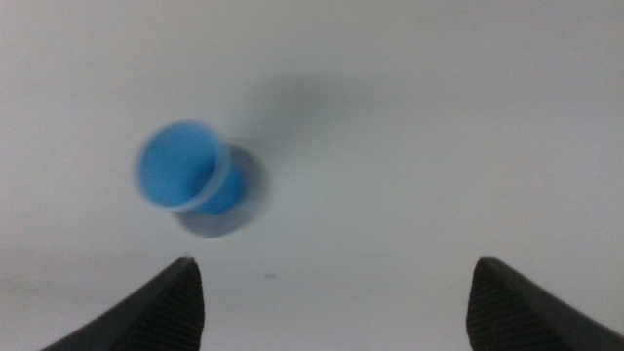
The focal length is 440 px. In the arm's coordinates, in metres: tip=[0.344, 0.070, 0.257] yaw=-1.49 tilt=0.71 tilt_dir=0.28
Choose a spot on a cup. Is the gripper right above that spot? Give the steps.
Cup: pixel (181, 174)
Going straight down, the gripper lands at: (373, 323)
Gap right in the picture ≈ -0.150 m
Gap up in the picture ≈ 0.116 m
Picture right, in the arm's axes = (cos(yaw), sin(yaw)) = (cos(-1.49), sin(-1.49)) = (0.081, -0.997)
Picture up, in the arm's axes = (-sin(yaw), cos(yaw)) = (0.997, 0.081)
Move = gap right × picture right + gap up × picture up = -0.150 × (0.081, -0.997) + 0.116 × (0.997, 0.081) = (0.104, 0.159) m
New position = tip + move = (0.344, 0.070) + (0.104, 0.159) = (0.448, 0.229) m
Distance to move = √(0.104² + 0.159²) = 0.190 m
Lined up (within 0.02 m)? 0.190 ≥ 0.02, so no
